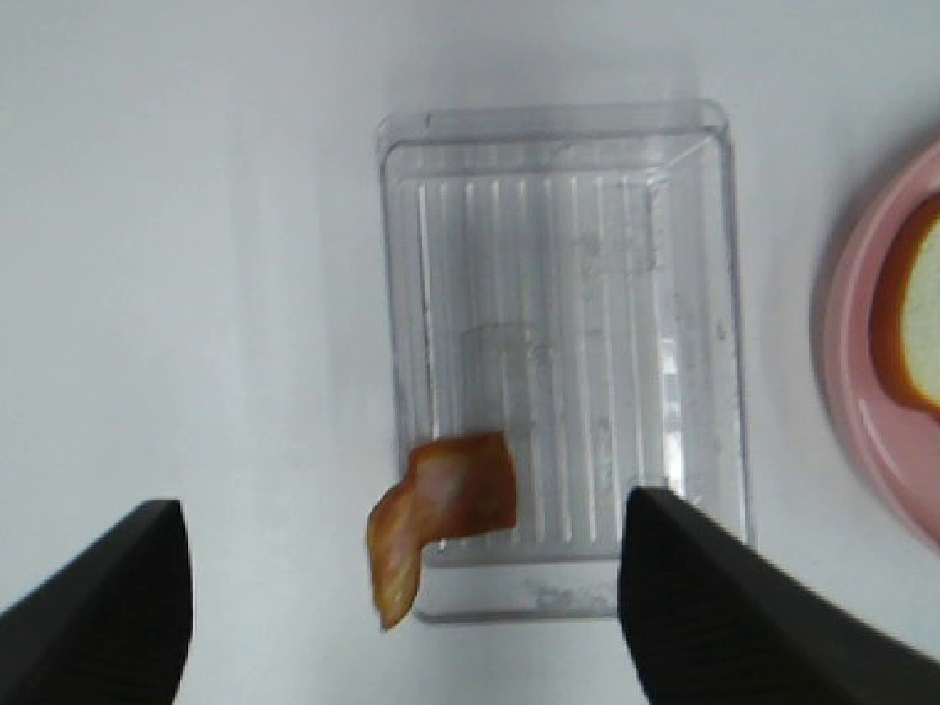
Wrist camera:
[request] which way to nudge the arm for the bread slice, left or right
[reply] right
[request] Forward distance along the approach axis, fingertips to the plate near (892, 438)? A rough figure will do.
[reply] 8 inches
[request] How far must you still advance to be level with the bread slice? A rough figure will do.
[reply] 9 inches
